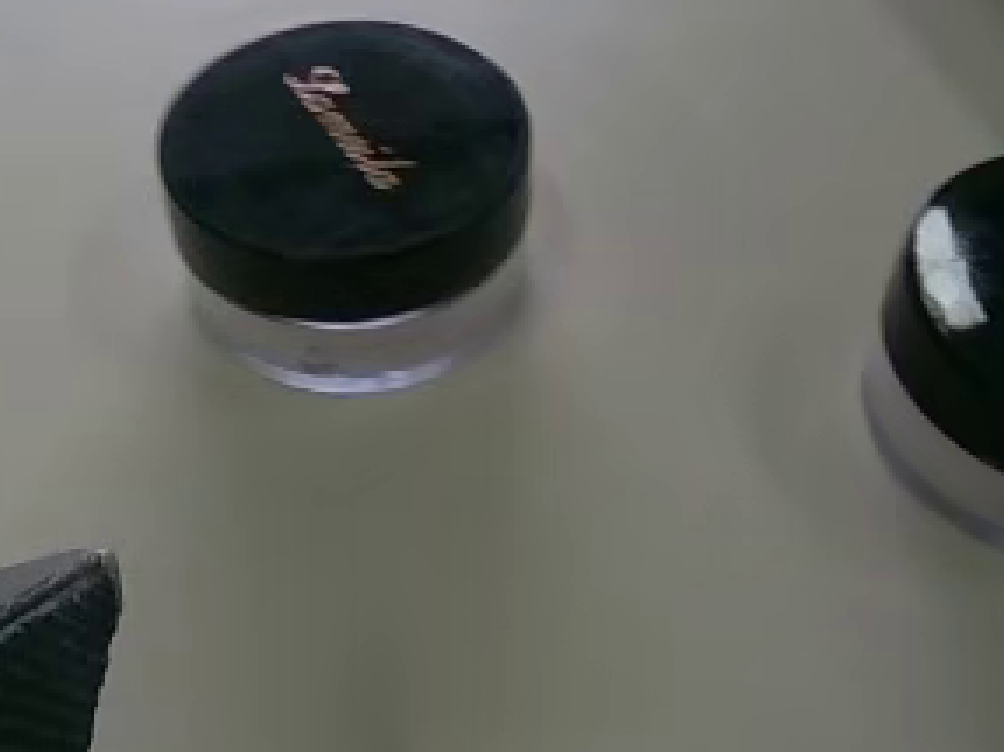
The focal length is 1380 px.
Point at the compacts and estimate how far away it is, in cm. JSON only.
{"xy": [351, 176], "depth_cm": 18.9}
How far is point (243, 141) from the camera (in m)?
0.19
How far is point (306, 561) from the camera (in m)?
0.18
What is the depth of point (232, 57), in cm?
20.2
